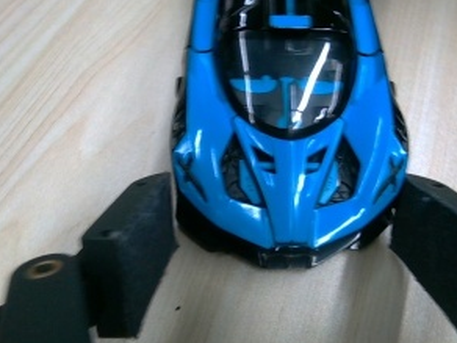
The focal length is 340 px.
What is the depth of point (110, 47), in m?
0.138
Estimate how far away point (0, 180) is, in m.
0.113
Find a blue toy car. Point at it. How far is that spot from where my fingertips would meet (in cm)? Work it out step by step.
Where the fingertips would meet: at (282, 195), depth ≈ 11.4 cm
Blue toy car: at (288, 138), depth ≈ 9.6 cm
Ahead = object depth − fingertip depth = 9.6 − 11.4 = -1.8 cm
Right of the fingertips ≈ 0.0 cm
Down from the fingertips ≈ -1.7 cm
Distance = √(ahead² + right² + down²) = √((-1.8)² + 0.0² + (-1.7)²) = 2.5 cm
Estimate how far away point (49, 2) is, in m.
0.148
